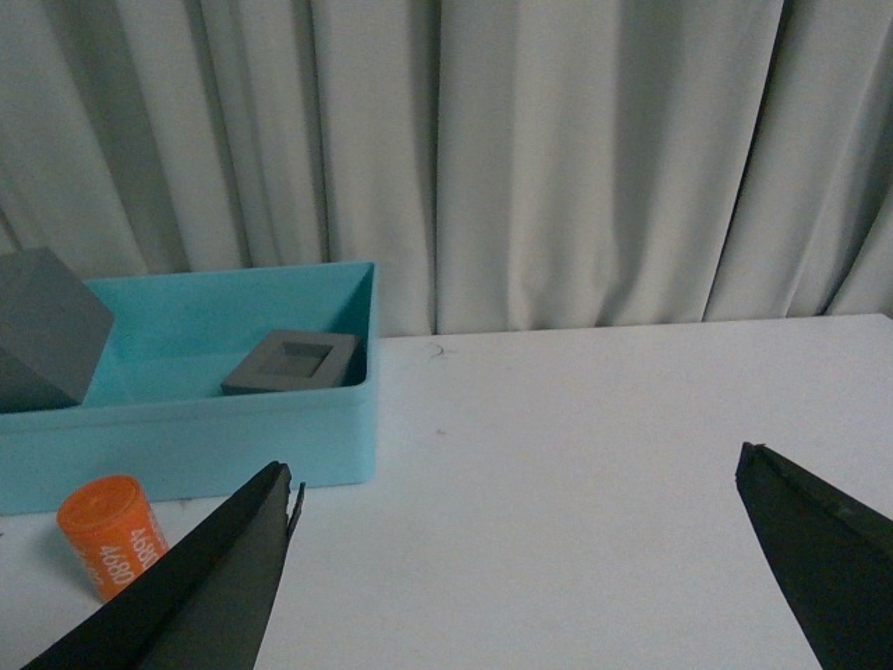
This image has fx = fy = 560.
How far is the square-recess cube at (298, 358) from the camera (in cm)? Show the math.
Real size ≈ 9.3 cm
Edge pixels: (240, 363), (353, 355)
Size in the image = √((353 - 240)² + (363 - 355)²) = 113 px
Depth = focal length · real size / size in the image = 560 · 9.3 / 113 = 46.1 cm
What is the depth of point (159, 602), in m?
0.067
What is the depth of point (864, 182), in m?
0.581
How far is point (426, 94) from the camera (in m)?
0.516
